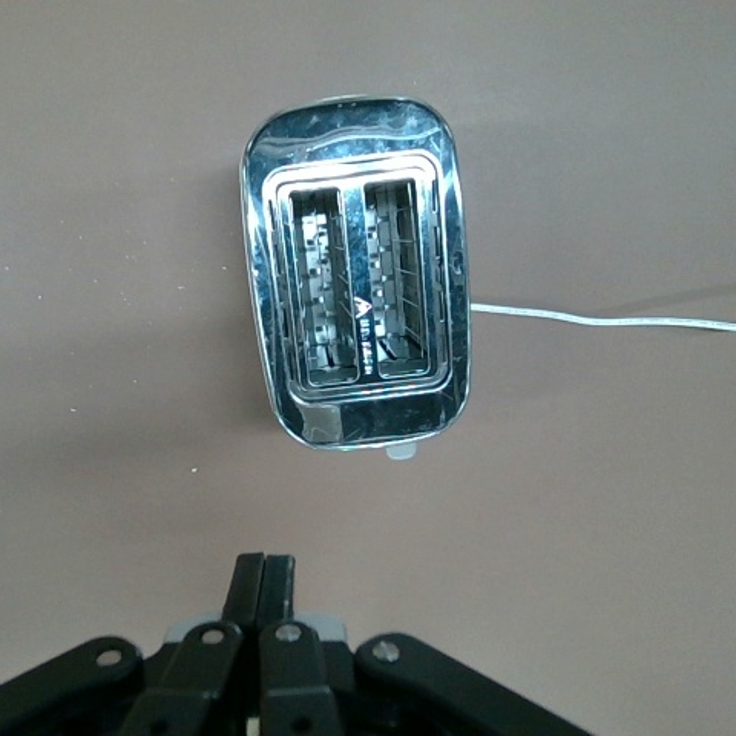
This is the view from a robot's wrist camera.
Question: Next: overall length of the toaster.
Answer: roughly 24.7 cm

Question: How wide is the toaster, so I know how far to open the claw?
Answer: roughly 15.4 cm

Question: Where along the depth axis is the toaster, counting from the camera?
Answer: roughly 43.9 cm

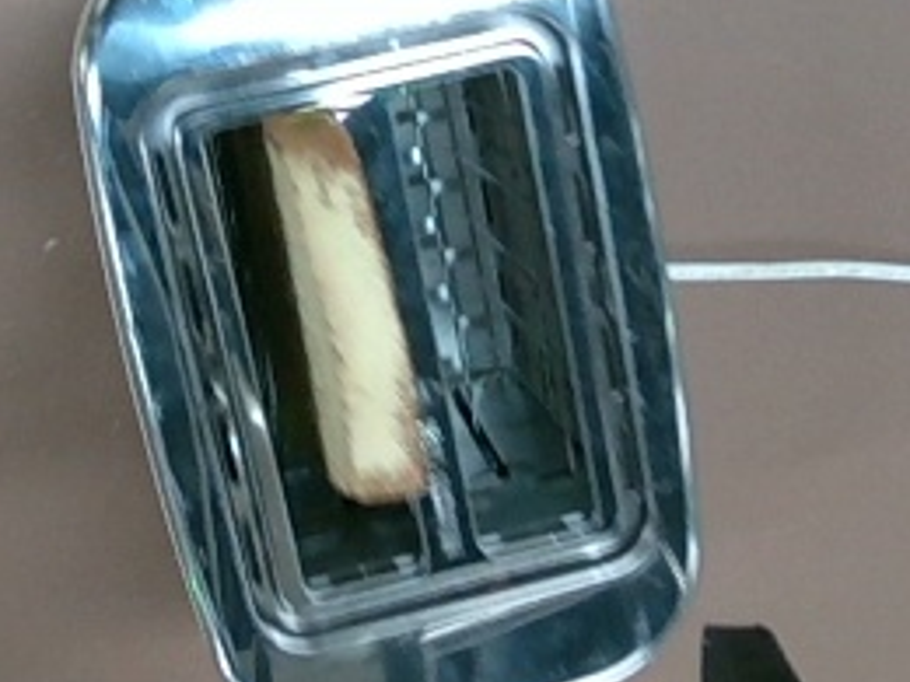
Question: Next: overall length of the bread.
Answer: roughly 11.3 cm

Question: How wide is the bread, so I know how far to open the claw?
Answer: roughly 2.6 cm

Question: Where along the depth axis is the bread, counting from the camera?
Answer: roughly 37.4 cm

